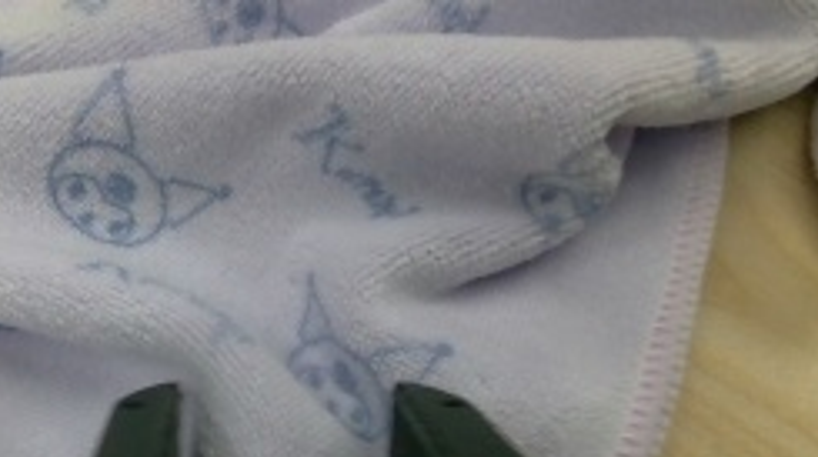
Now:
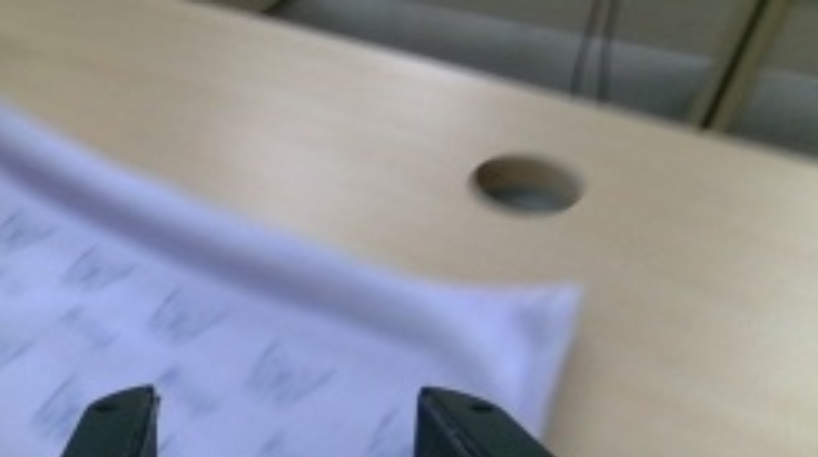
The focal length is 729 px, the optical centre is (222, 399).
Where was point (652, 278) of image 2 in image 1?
out of view
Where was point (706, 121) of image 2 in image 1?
out of view
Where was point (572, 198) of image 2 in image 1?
out of view
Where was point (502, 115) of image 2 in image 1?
out of view
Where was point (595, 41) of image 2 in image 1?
out of view
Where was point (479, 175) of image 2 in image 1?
out of view
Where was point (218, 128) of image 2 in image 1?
out of view
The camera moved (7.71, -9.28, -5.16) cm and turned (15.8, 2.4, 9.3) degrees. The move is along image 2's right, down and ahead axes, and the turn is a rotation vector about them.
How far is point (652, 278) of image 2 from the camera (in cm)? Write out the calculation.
Match in image 1: out of view, so can't triangulate
Estimated depth ≈ 28.8 cm
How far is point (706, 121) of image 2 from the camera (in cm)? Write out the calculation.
Match in image 1: out of view, so can't triangulate
Estimated depth ≈ 126.3 cm
